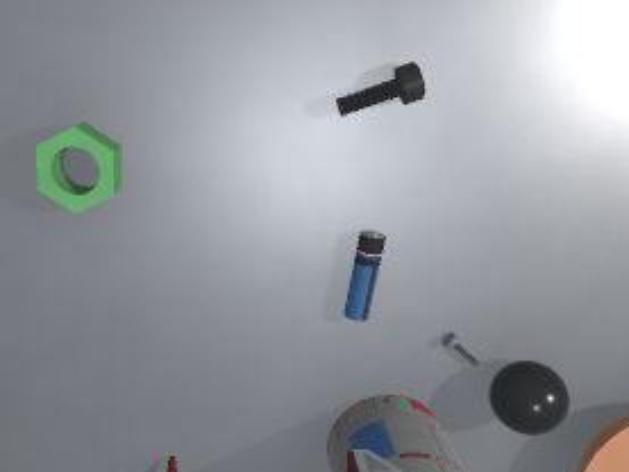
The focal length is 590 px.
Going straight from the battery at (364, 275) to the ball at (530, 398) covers 0.113m.
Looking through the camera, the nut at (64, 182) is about 0.300m away.
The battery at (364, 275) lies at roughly 0.329m from the camera.
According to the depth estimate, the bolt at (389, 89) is 0.304m from the camera.
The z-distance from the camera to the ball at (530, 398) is 0.334m.
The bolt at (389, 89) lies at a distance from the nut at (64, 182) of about 0.173m.
